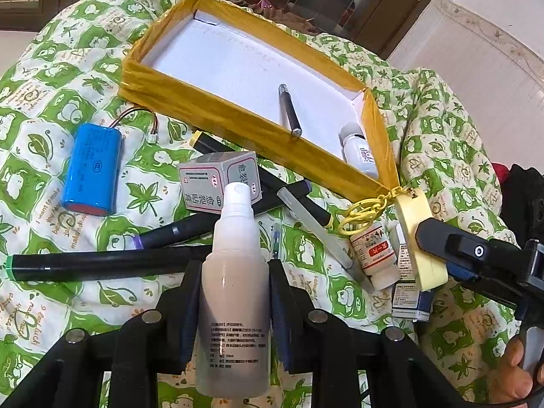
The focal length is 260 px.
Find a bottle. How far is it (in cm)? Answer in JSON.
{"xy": [233, 328], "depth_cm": 9.0}
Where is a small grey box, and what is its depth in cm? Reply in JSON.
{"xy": [205, 175], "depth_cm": 16.0}
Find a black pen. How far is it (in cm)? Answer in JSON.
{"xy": [285, 97], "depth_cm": 26.9}
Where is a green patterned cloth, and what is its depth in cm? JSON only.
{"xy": [15, 179], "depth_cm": 13.0}
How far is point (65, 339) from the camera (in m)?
0.061
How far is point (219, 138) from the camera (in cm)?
22.8
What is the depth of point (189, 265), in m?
0.109
